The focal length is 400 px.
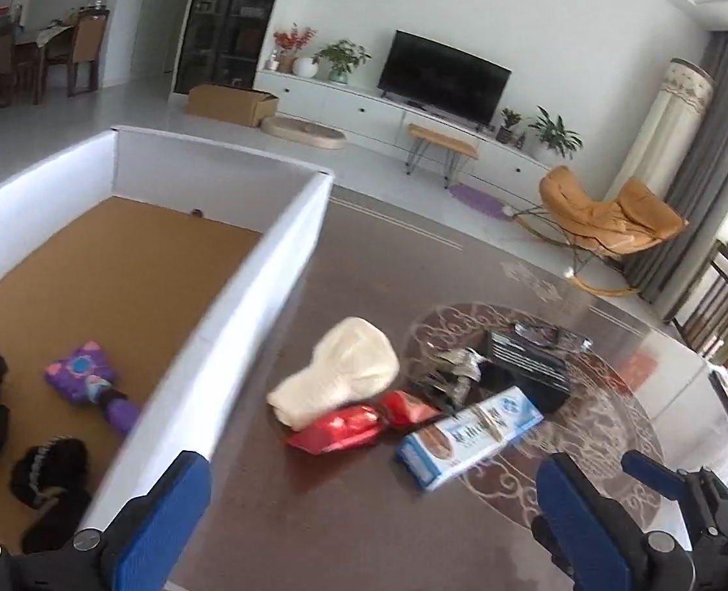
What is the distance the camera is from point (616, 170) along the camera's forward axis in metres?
2.55

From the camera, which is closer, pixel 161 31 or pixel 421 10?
pixel 421 10

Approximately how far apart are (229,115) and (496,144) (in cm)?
187.2

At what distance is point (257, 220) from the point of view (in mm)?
444

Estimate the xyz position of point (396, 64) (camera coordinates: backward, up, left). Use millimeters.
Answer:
(-2579, 1700, -223)

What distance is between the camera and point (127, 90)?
9.945ft

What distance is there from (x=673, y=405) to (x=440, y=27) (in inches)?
112.71

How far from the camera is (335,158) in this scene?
2441mm

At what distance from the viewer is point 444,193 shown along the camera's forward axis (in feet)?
8.06

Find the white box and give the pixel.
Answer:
[225, 281]

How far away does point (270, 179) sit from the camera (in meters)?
0.41

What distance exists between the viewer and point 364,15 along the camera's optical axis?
2451 mm

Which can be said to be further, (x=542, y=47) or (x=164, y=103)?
(x=164, y=103)

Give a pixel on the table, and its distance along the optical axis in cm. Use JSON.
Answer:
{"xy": [315, 541], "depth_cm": 20.7}

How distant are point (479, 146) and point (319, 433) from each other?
109.20 inches

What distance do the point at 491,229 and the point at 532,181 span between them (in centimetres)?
81.3

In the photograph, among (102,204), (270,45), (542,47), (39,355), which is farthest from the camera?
(270,45)

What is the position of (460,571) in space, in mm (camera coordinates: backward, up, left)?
(-209, -177, -63)

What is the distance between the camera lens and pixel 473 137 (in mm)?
2601
